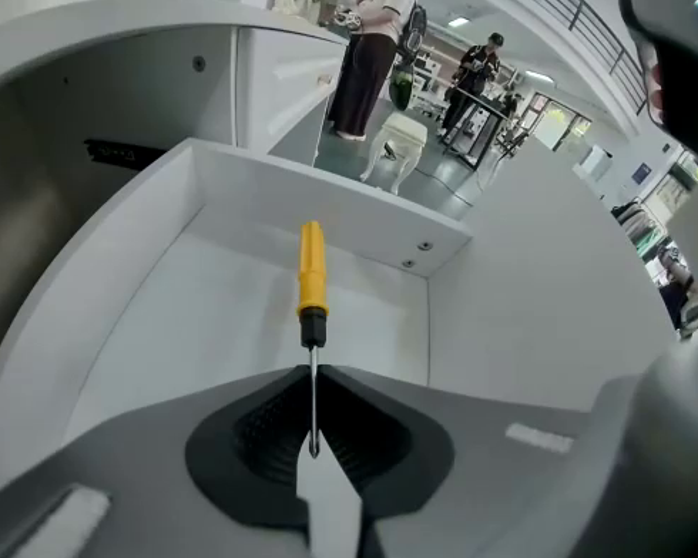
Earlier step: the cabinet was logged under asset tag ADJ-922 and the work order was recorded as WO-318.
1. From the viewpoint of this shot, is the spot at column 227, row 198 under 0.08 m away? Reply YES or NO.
NO
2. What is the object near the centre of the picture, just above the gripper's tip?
It is a screwdriver with a yellow and black handle.
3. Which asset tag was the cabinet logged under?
The cabinet was logged under asset tag ADJ-922.
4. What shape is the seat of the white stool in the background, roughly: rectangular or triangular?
Roughly rectangular
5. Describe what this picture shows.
A gripper's camera looks into an open white drawer with a yellow-handled screwdriver at the gripper, while people stand in a bright room with equipment behind it.
